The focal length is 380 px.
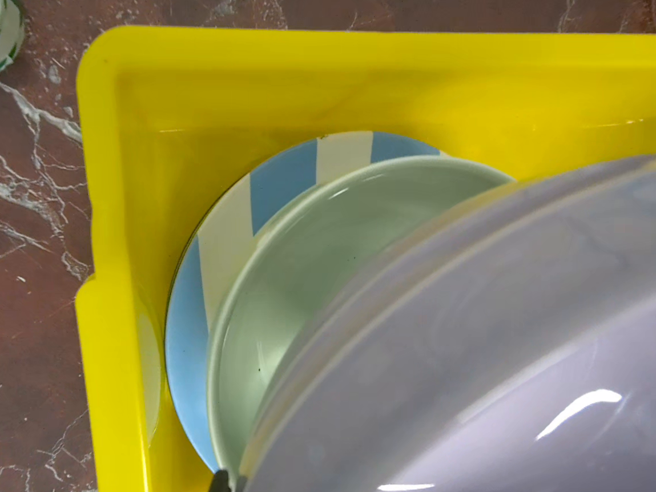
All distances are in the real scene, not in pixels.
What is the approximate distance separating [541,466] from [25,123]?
0.275 metres

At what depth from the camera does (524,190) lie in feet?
0.271

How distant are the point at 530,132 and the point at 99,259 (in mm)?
281

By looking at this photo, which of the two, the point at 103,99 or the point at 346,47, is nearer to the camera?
the point at 103,99

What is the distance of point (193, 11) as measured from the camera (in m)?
0.214

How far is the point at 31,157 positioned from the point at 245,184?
126 millimetres

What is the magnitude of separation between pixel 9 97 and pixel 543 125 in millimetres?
331

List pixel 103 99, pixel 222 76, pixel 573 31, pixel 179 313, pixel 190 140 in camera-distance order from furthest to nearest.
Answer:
pixel 573 31 > pixel 190 140 > pixel 179 313 > pixel 222 76 > pixel 103 99

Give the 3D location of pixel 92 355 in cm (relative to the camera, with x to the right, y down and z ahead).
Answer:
(-8.4, 3.7, 12.2)

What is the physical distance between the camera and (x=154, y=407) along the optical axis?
0.145 m

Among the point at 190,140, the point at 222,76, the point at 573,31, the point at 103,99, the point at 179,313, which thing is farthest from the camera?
the point at 573,31

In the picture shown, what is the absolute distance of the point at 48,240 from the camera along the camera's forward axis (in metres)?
0.194

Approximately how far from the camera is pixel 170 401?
0.615 feet

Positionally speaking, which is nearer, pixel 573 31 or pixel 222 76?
pixel 222 76

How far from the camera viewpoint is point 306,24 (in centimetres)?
23.8

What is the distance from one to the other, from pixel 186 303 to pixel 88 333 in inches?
2.39

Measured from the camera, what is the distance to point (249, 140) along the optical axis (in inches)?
8.85

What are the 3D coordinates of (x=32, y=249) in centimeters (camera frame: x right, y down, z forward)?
(-17.0, 0.1, 19.1)

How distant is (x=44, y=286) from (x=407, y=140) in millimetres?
215

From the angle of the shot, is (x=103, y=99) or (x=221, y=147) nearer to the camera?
(x=103, y=99)

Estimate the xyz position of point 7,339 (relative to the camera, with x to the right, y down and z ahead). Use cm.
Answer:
(-18.8, 5.1, 19.0)

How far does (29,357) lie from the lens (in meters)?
0.195

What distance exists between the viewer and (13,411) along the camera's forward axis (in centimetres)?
19.4
